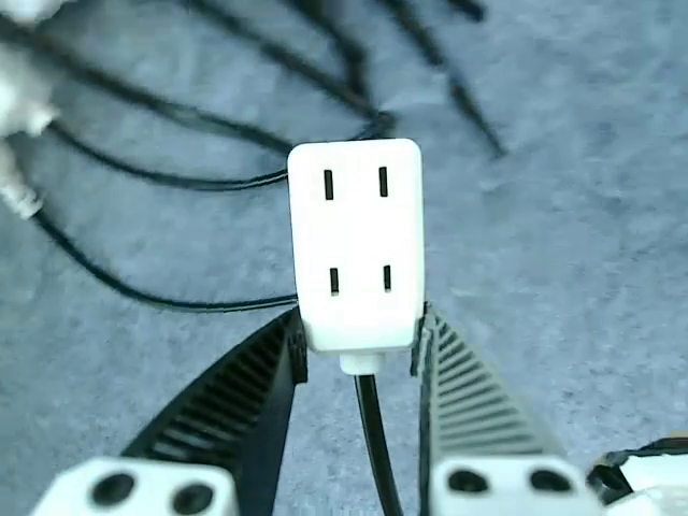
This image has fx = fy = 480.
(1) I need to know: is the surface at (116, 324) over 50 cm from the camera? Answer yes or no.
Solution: No.
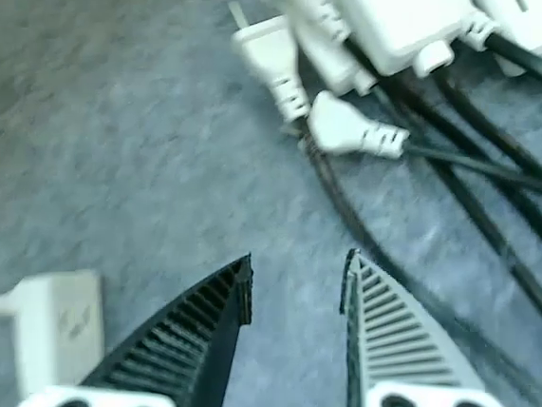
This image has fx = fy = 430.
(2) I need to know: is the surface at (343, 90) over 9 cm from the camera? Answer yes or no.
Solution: Yes.
